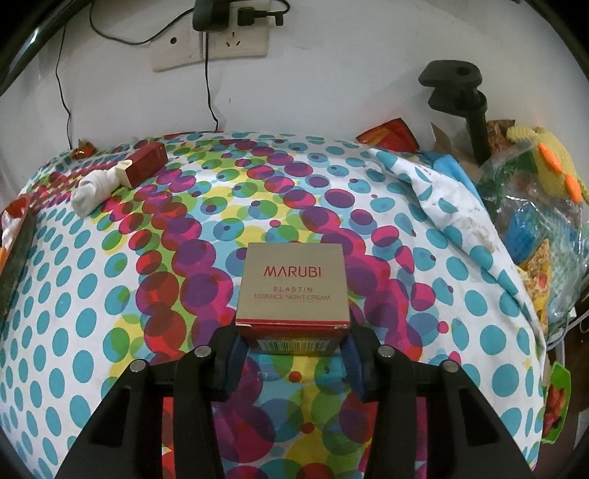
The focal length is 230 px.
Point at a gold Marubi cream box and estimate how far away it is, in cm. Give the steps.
Position in the image: (293, 284)
Endpoints: (238, 298), (348, 298)
Apparent size = 348 - 238 = 110 px
Actual size ≈ 4.5 cm
Distance = focal length * actual size / apparent size = 230 * 4.5 / 110 = 9.4 cm
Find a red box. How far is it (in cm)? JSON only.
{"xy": [145, 164], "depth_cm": 19.7}
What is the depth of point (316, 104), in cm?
25.3
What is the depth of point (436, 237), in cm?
17.0
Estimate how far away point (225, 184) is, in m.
0.200
